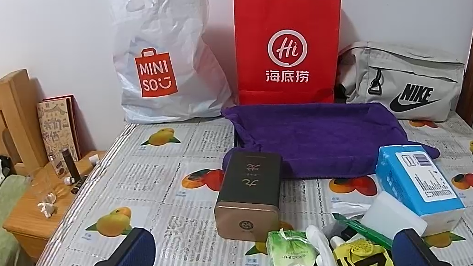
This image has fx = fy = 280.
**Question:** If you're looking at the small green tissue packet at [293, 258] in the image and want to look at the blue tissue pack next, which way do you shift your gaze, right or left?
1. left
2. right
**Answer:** 2.

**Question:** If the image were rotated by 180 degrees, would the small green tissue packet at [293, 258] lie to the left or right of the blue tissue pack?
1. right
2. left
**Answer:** 1.

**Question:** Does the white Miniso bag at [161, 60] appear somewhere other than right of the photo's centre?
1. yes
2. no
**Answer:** 1.

